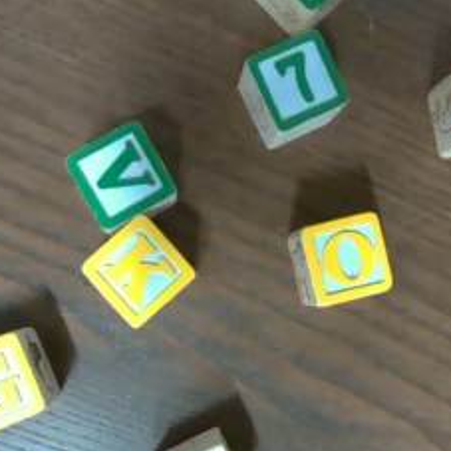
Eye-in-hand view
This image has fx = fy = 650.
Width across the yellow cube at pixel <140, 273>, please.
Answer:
About 30 mm, judging by the image.
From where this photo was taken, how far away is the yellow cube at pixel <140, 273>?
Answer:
About 231 mm.
